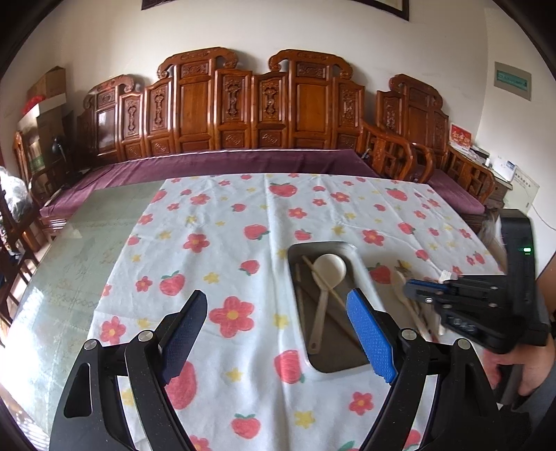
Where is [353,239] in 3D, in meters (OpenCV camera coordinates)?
(0.166, 0.007, 0.447)

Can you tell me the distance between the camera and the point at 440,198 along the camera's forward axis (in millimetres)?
651

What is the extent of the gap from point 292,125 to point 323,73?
41.0cm

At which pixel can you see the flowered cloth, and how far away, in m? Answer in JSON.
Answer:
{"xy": [222, 221], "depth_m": 0.472}

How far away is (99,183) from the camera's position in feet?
2.900

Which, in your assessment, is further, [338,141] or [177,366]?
[338,141]

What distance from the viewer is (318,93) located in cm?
106.7

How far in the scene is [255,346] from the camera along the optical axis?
0.267m

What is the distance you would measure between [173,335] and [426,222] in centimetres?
65.6

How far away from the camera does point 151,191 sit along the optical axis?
0.579m

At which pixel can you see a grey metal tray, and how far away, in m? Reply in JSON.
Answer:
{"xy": [354, 253], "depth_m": 0.345}

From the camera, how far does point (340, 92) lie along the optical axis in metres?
1.064

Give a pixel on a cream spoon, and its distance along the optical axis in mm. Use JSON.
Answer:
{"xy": [399, 281], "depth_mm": 346}

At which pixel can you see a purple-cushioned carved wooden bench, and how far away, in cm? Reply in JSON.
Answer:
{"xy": [243, 114], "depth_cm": 110.7}

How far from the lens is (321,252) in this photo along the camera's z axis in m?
0.366

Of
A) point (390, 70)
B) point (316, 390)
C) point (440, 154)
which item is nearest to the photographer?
point (316, 390)

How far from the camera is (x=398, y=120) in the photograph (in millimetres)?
1145

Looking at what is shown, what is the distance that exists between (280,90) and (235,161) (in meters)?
0.543

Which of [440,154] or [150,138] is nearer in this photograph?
[150,138]

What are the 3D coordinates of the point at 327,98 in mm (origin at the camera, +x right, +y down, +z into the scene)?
(305, -841, 1079)

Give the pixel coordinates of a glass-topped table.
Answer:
[70, 264]

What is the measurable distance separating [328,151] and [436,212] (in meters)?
0.790
